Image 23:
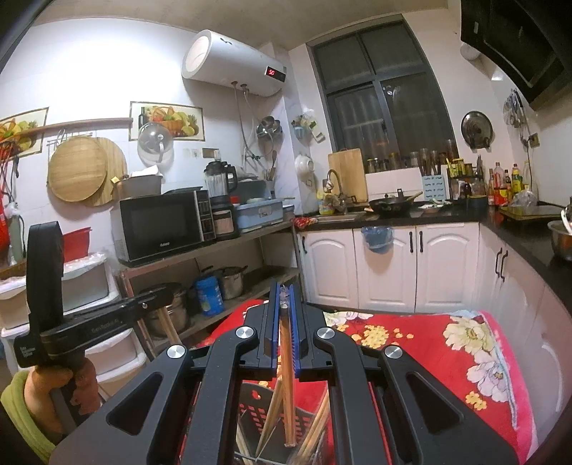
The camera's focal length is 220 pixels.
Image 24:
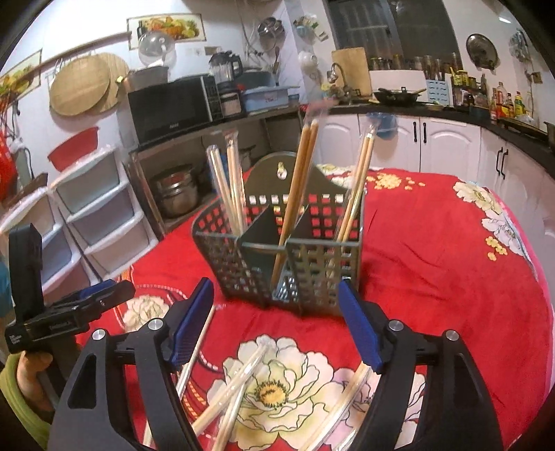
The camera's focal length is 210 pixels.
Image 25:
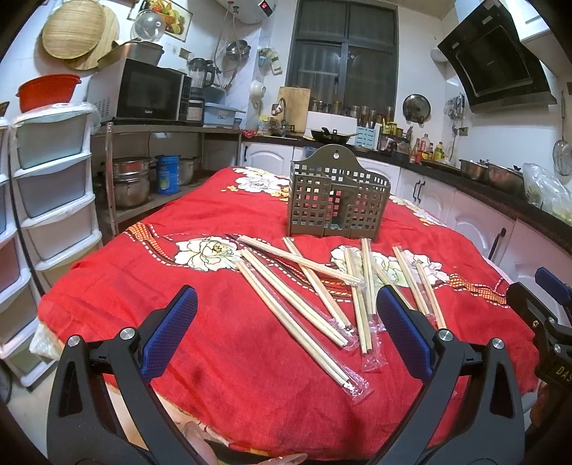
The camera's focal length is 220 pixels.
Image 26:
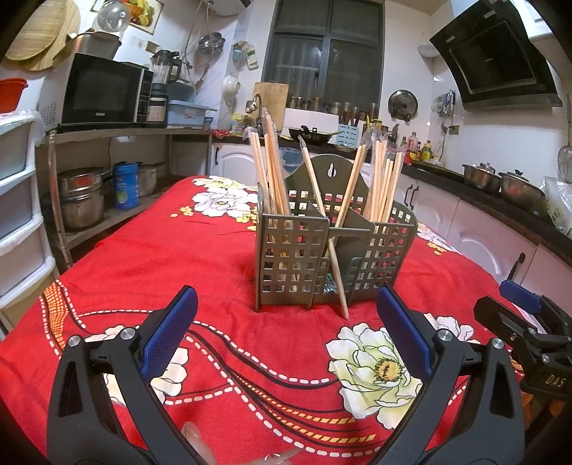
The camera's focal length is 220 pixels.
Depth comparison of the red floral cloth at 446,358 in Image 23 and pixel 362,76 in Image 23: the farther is pixel 362,76 in Image 23.
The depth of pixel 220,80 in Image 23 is four feet.
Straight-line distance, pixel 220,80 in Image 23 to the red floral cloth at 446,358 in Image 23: six feet.
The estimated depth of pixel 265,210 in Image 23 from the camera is five feet.
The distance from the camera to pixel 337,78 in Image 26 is six feet.
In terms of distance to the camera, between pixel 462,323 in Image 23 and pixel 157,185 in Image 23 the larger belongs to pixel 157,185 in Image 23.
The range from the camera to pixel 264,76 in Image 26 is six feet.
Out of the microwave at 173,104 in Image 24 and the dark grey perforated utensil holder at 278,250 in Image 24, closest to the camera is the dark grey perforated utensil holder.
